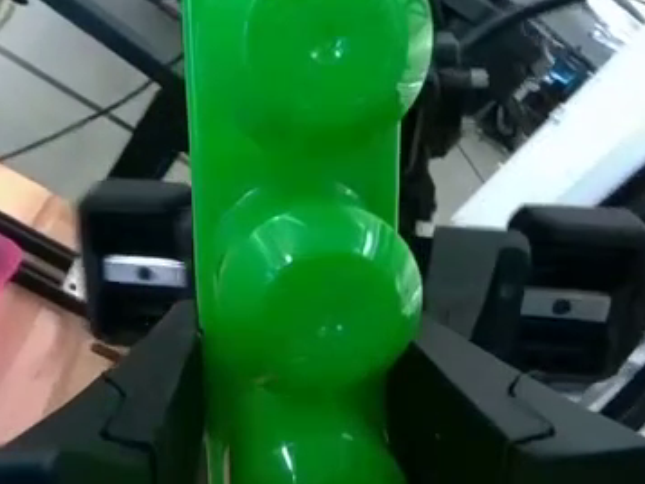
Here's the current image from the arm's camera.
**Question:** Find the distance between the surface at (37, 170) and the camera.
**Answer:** ~203.7 cm

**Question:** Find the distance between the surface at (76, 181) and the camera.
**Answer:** ~215.0 cm

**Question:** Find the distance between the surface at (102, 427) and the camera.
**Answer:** ~6.0 cm

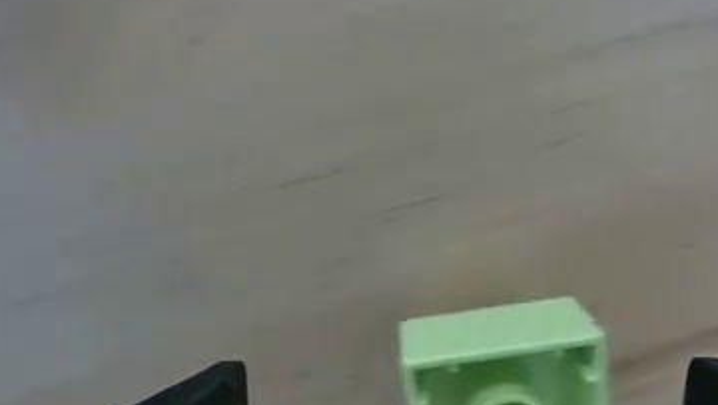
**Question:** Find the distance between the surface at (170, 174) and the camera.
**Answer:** ~11.8 cm

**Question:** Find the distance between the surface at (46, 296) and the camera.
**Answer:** ~12.3 cm

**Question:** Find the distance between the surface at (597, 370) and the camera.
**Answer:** ~9.5 cm

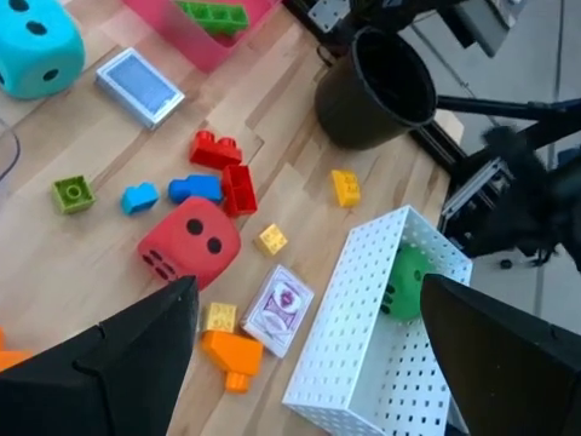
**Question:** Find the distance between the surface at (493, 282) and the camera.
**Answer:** ~237.0 cm

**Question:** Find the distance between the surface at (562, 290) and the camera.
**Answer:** ~276.7 cm

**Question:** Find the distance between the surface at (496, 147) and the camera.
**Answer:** ~35.3 cm

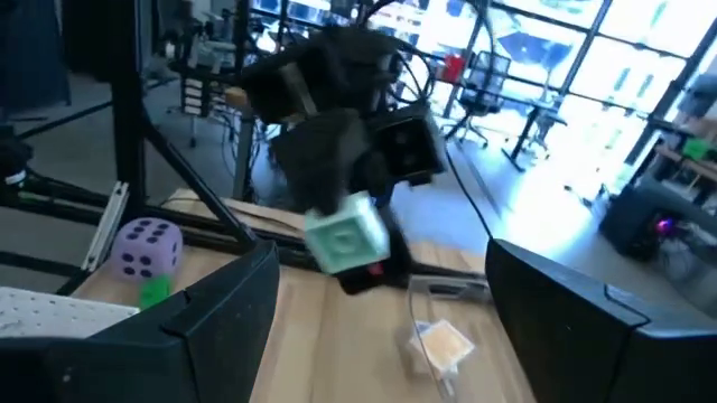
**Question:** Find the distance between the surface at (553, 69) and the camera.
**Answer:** ~447.1 cm

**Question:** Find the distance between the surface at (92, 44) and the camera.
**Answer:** ~315.4 cm

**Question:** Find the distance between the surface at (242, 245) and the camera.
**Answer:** ~68.1 cm

